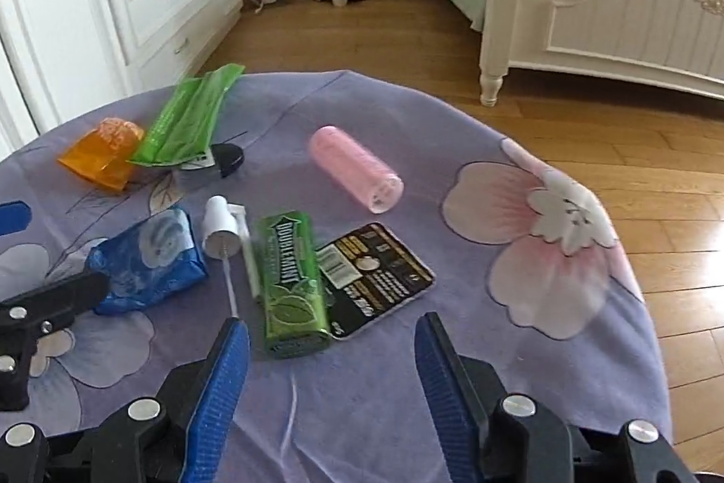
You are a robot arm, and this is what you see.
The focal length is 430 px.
Question: In this image, would the black card at x=378, y=278 be right or left of the blue packet at x=153, y=267?
Answer: right

Question: What horizontal direction, left or right, takes the dark round lid at x=223, y=158 to the black card at x=378, y=278 in this picture?
Answer: right

Question: Someone wants to drag the green sachet at x=188, y=123 to the black card at x=378, y=278. Do they drag it right or left in the picture?
Answer: right

Question: Is the gum pack at x=290, y=285 less broad than 50 millimeters? Return a boolean.
Answer: true

Question: Tell me if the green sachet at x=188, y=123 is up or down from the blue packet at x=153, y=267 in this photo.
Answer: up

Question: Going by the photo, to move the blue packet at x=153, y=267 to where the gum pack at x=290, y=285 is, would you go right or left?
Answer: right

Question: In camera depth, does carrying the green sachet at x=188, y=123 to the gum pack at x=290, y=285 take it farther from the lens or closer to the lens?
Answer: closer

